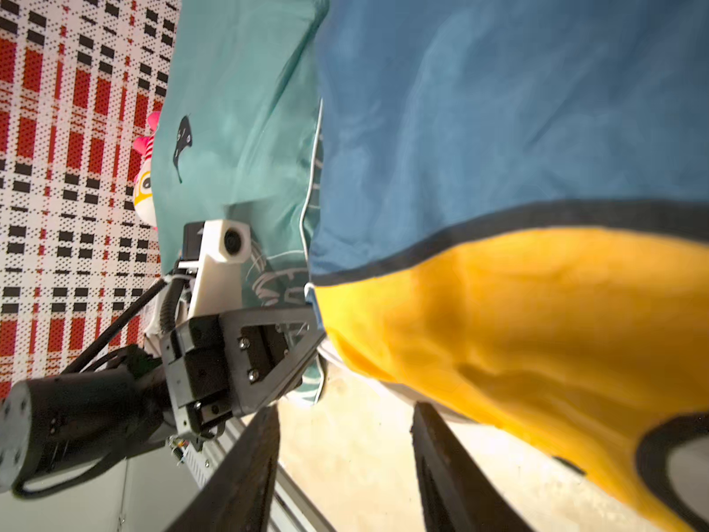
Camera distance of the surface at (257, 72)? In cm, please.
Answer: Somewhere near 23.0 centimeters.
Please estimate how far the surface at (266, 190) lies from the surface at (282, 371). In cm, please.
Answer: Best guess: 13.4 centimeters.
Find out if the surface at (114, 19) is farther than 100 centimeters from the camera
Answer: no
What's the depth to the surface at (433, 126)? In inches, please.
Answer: Around 3.7 inches.
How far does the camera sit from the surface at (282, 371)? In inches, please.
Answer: Depth: 7.8 inches.
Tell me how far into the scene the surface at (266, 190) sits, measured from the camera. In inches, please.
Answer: Roughly 9.6 inches.
